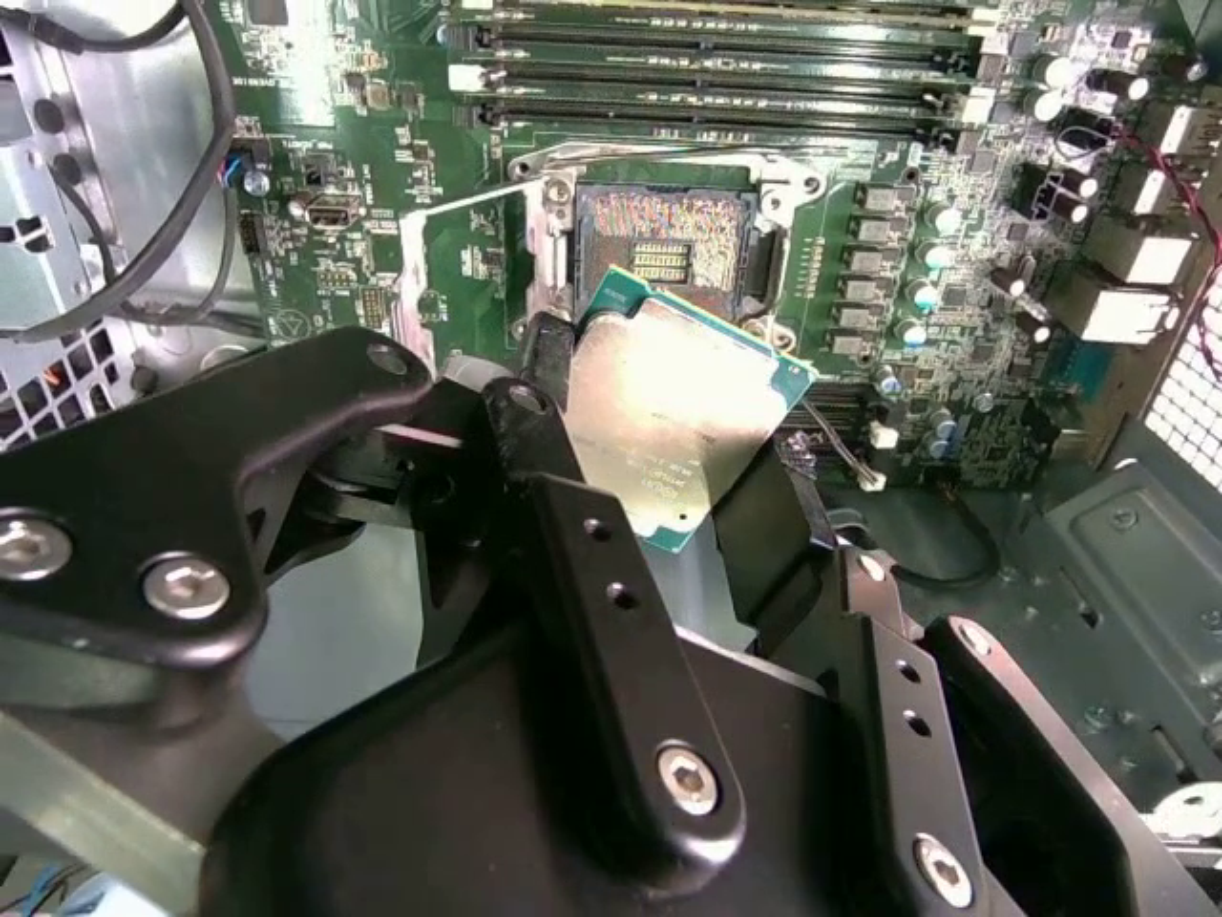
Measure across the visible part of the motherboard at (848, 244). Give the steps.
Physical span ≈ 30.7 cm
Endpoints: (243, 244), (1205, 244)
Span in the image = 1205 − 243 = 962 px
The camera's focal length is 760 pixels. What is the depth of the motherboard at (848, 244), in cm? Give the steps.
Distance from the camera = focal length × physical span ÷ span in the image = 760 × 30.7 ÷ 962 = 24.3 cm
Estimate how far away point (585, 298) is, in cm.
26.4
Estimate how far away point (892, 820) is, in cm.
6.9
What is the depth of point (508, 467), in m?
0.098
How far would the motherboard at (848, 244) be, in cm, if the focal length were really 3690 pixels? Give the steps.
Distance from the camera = focal length × physical span ÷ span in the image = 3690 × 30.7 ÷ 962 = 117.8 cm
